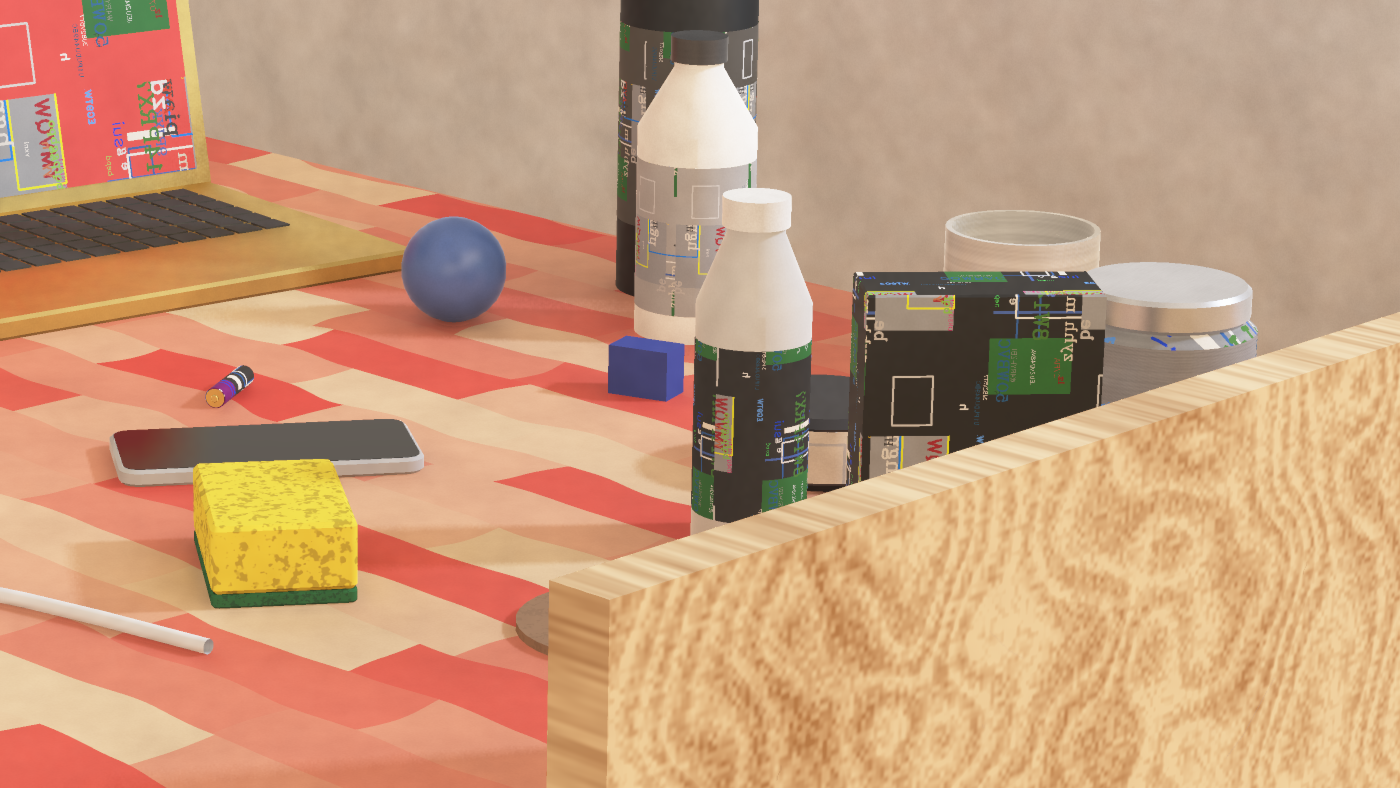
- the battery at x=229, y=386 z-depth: 1.9 metres
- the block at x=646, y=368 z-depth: 1.9 metres
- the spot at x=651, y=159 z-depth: 2.0 metres
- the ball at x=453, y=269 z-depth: 2.0 metres
